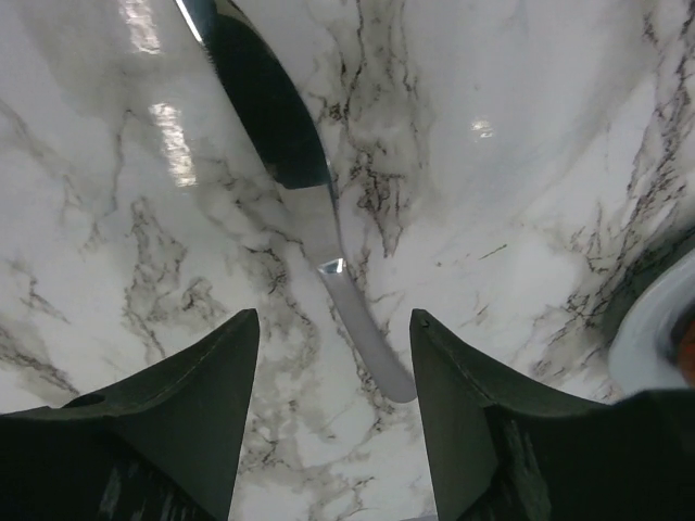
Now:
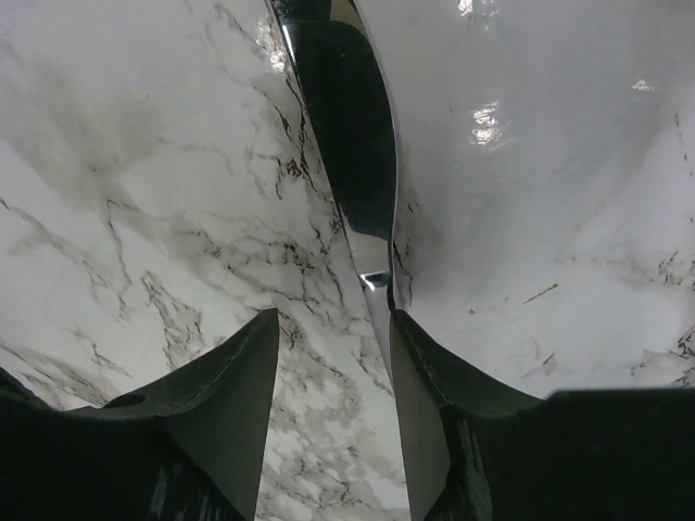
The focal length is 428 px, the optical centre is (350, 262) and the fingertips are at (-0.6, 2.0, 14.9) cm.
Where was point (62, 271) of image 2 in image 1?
[29, 185]
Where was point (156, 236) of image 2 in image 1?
[170, 158]
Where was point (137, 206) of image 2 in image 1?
[160, 122]
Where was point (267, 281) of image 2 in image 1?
[271, 220]
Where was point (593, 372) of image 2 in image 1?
[510, 323]
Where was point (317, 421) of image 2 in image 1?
[269, 373]
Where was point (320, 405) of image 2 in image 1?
[278, 355]
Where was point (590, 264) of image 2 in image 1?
[532, 230]
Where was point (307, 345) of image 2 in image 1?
[287, 290]
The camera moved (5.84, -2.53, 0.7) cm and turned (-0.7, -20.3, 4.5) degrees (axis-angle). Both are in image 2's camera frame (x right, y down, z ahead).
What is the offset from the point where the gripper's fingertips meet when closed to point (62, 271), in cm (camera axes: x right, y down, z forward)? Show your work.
Match in image 1: (29, 185)
Lens distortion: small
Without the rotation = (29, 185) rotated by (0.7, 20.3, -4.5) degrees = (218, 209)
Parallax in x = 218 - 62 = 156 px
Pixels from centre = 218 - 350 = -132 px
Depth = (focal length * move right - pixels from centre * move ahead) / parallax = (428 * 5.84 - (-132) * 0.7) / 156 = (2499.52 - (-92.4)) / 156 = 2591.92 / 156 = 16.6 cm
Right of the camera = (x - centre x) * depth / focal length = (62 - 350) * 16.6 / 428 = -11.2 cm
Down from the camera = (y - centre y) * depth / focal length = (271 - 262) * 16.6 / 428 = 0.3 cm
Offset = (right, down, depth) - fingertips = (-11.2, 0.3, 16.6) - (-0.6, 2.0, 14.9) = (-10.6, -1.7, 1.7) cm
Between the fingers? no
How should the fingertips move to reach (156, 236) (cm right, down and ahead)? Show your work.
Match in image 1: (170, 158)
Lens distortion: small
Without the rotation = (170, 158) rotated by (0.7, 20.3, -4.5) degrees = (324, 169)
Parallax in x = 324 - 156 = 168 px
Pixels from centre = 324 - 350 = -26 px
Depth = (focal length * move right - pixels from centre * move ahead) / parallax = (428 * 5.84 - (-26) * 0.7) / 168 = (2499.52 - (-18.2)) / 168 = 2517.72 / 168 = 15.0 cm
Right of the camera = (x - centre x) * depth / focal length = (156 - 350) * 15.0 / 428 = -6.8 cm
Down from the camera = (y - centre y) * depth / focal length = (236 - 262) * 15.0 / 428 = -0.9 cm
Offset = (right, down, depth) - fingertips = (-6.8, -0.9, 15.0) - (-0.6, 2.0, 14.9) = (-6.2, -2.9, 0.1) cm
Between the fingers? no
